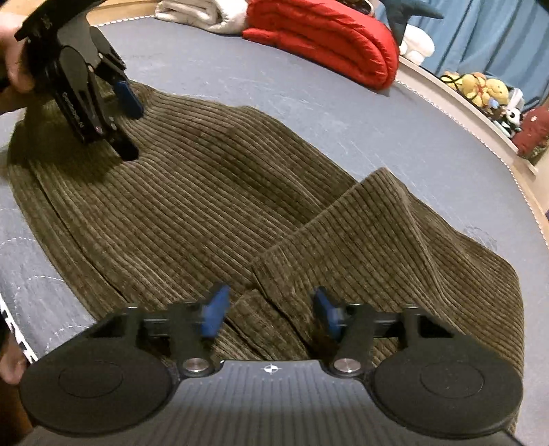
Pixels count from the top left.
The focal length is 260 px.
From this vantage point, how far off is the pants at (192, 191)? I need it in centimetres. roughly 20.0 cm
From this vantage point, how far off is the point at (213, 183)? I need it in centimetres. roughly 20.8 cm
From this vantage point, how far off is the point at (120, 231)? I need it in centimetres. roughly 16.6 cm
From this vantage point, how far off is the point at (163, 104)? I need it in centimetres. roughly 24.9 cm
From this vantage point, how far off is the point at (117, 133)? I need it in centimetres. roughly 17.2 cm
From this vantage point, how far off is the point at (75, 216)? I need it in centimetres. roughly 15.8 cm
